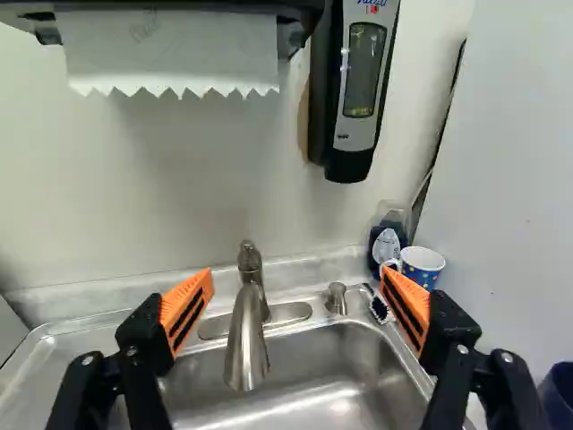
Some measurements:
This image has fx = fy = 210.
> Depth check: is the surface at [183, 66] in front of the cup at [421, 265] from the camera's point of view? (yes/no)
yes
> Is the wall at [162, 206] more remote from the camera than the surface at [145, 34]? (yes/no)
yes
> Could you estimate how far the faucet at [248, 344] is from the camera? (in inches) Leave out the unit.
9.7
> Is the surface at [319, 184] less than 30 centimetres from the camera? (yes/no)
no
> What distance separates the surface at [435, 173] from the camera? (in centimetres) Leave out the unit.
47.5
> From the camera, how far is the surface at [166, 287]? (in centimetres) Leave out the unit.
50.0
